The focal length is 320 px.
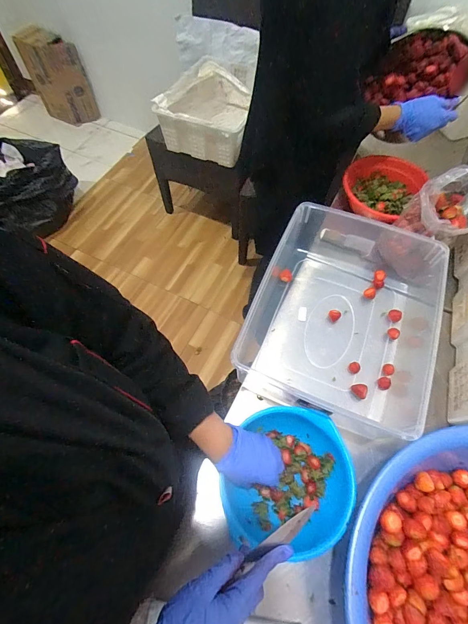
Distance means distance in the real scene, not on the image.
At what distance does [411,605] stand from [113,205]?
192.4 cm

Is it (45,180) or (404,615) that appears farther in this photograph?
(45,180)

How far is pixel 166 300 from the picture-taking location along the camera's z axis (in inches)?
59.26

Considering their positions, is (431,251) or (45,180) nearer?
(431,251)

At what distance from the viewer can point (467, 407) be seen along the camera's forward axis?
50.4 centimetres

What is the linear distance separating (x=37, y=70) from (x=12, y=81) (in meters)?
0.393

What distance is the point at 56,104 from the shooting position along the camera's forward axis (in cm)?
200.7

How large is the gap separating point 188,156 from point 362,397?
1.158 meters

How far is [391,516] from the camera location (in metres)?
0.421

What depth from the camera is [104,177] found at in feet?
6.251

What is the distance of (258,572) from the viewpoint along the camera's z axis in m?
0.341

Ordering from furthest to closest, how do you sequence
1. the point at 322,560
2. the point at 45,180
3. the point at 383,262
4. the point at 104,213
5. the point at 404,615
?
the point at 104,213
the point at 45,180
the point at 383,262
the point at 322,560
the point at 404,615

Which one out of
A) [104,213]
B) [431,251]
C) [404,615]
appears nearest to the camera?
[404,615]

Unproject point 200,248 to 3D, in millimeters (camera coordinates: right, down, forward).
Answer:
(-174, -325, 1662)

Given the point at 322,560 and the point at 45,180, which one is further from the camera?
the point at 45,180

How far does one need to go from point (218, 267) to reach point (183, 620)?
4.585 ft

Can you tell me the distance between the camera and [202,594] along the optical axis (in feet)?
1.042

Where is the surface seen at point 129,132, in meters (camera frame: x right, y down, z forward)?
(-0.649, -1.111, 2.001)

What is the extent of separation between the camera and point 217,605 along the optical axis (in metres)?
0.315

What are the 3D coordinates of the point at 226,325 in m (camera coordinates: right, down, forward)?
(-0.036, 0.061, 1.476)

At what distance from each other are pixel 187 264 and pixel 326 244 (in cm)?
99.2

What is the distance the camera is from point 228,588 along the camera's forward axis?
32.7 cm

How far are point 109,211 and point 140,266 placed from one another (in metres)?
0.419
